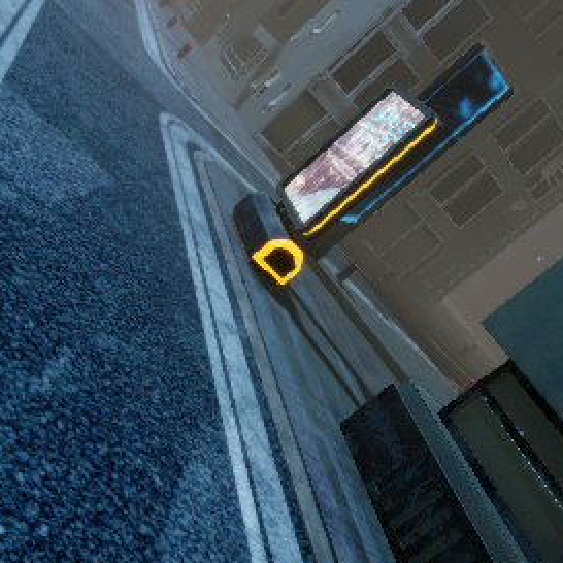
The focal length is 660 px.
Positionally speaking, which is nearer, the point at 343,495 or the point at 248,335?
the point at 343,495

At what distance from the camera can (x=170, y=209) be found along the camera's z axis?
8.55 meters

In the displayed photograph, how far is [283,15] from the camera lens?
30.2 m

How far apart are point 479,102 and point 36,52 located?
354 inches

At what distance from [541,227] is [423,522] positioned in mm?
52304

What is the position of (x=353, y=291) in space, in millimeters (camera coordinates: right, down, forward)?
(1745, 184, 16391)

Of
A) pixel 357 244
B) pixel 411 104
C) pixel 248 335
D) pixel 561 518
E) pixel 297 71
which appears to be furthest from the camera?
pixel 357 244

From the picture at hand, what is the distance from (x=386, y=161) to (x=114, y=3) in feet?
41.6

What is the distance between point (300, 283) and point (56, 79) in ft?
17.7

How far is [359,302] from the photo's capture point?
15834mm

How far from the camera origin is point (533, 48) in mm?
24163

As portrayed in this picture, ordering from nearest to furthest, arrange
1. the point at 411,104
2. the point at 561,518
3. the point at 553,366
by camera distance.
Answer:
the point at 561,518
the point at 553,366
the point at 411,104

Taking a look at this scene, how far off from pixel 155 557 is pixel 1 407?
1.18 m

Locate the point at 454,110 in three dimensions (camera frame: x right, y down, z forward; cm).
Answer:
(356, -359, 1357)

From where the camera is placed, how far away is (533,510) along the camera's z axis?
20.8 ft

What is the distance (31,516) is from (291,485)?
3005 mm

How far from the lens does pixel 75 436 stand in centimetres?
385

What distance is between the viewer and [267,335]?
8.04 m

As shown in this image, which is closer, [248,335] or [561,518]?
[561,518]

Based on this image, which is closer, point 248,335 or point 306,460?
point 306,460

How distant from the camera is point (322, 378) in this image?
871cm

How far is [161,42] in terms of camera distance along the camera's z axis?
20.7 meters

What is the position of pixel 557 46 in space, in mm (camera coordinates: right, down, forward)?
(10003, -8625, 23827)
